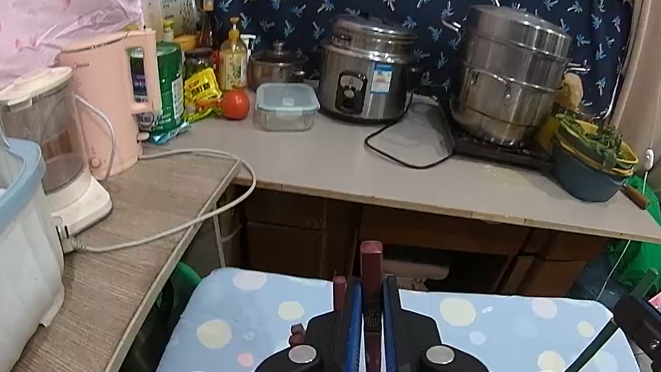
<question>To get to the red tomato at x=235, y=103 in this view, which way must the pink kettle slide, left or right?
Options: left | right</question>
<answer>right</answer>
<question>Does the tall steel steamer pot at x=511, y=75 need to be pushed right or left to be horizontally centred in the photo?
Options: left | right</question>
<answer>left</answer>
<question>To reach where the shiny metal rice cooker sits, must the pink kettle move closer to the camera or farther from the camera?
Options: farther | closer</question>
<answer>farther</answer>
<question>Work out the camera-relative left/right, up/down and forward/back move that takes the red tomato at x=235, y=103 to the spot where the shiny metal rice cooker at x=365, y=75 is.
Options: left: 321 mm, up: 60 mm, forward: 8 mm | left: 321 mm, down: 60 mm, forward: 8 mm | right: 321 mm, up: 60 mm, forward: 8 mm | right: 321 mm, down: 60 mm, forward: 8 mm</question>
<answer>right: 321 mm, up: 60 mm, forward: 8 mm</answer>
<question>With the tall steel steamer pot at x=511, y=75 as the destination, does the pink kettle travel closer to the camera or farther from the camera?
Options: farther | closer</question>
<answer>farther</answer>
